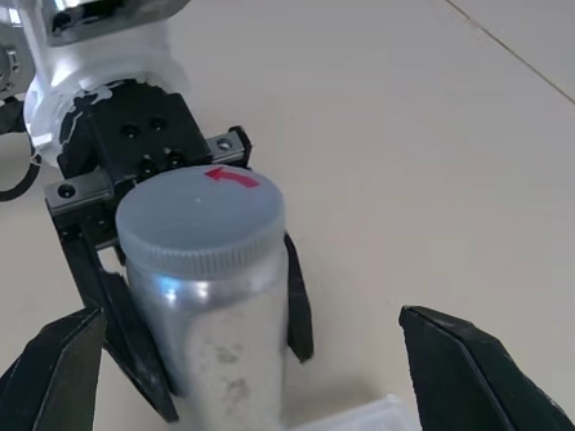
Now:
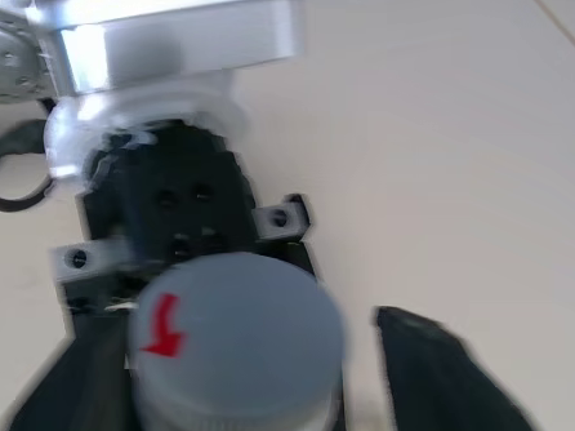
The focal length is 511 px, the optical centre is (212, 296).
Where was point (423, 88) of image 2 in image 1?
[371, 95]
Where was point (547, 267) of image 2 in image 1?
[508, 233]
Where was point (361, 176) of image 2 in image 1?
[324, 175]
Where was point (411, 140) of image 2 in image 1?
[366, 139]
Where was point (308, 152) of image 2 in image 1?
[272, 161]
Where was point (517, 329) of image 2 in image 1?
[489, 291]
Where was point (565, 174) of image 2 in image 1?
[512, 152]
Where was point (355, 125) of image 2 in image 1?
[312, 133]
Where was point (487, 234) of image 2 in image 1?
[448, 211]
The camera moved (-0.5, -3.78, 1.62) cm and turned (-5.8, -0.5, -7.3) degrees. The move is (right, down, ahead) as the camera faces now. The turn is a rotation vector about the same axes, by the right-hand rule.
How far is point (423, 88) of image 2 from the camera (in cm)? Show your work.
Match in image 1: (371, 95)
Lens distortion: small
Without the rotation = (371, 95) rotated by (5.8, 0.5, 7.3) degrees = (412, 56)
Shift in y = 56 - 88 = -32 px
Pixels from centre = 56 - 296 = -240 px
Depth = (focal length * move down - pixels from centre * move ahead) / shift = (511 * (-3.78) - (-240) * 1.62) / (-32) = (-1931.58 - (-388.8)) / (-32) = -1542.78 / (-32) = 48.2 cm
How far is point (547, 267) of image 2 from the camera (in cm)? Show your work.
Match in image 1: (508, 233)
Lens distortion: small
Without the rotation = (508, 233) rotated by (5.8, 0.5, 7.3) degrees = (527, 219)
Shift in y = 219 - 267 = -48 px
Pixels from centre = 219 - 296 = -77 px
Depth = (focal length * move down - pixels from centre * move ahead) / shift = (511 * (-3.78) - (-77) * 1.62) / (-48) = (-1931.58 - (-124.74)) / (-48) = -1806.84 / (-48) = 37.6 cm
